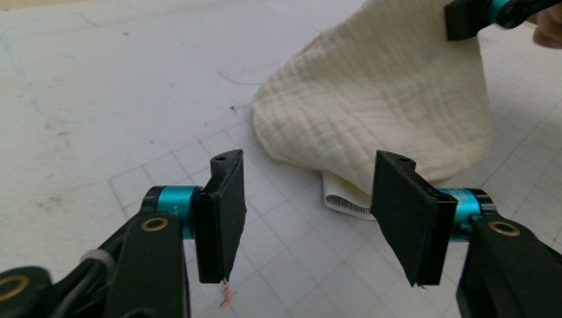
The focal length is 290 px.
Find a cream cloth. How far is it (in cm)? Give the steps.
Location: (379, 89)
Opposite edges: (254, 126), (482, 70)
Size in pixels = √((482 − 254)² + (126 − 70)²) = 235 px
Real size ≈ 15.1 cm
Distance = focal length × real size ÷ size in pixels = 290 × 15.1 ÷ 235 = 18.6 cm
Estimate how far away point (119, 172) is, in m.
0.172
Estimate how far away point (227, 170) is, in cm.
8.5
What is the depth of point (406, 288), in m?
0.147
